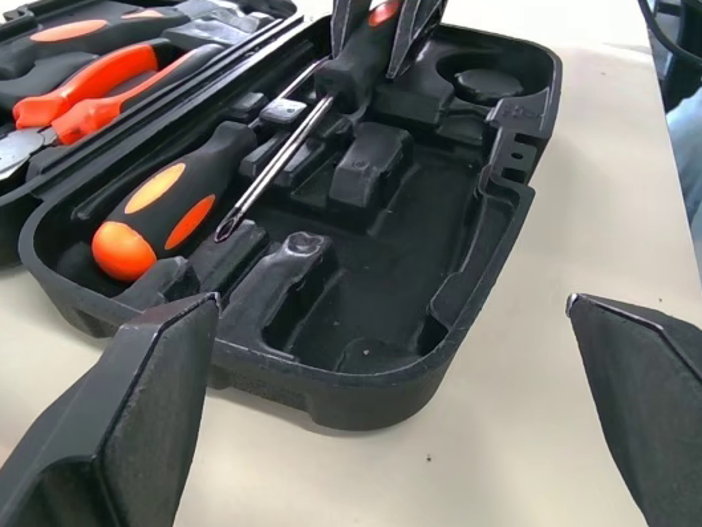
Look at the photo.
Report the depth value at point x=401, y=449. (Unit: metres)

About 0.14 metres

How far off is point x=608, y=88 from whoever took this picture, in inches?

About 12 inches

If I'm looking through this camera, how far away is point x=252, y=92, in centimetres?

About 25 centimetres

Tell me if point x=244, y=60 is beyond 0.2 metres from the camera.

Yes

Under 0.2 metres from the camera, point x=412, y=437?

Yes

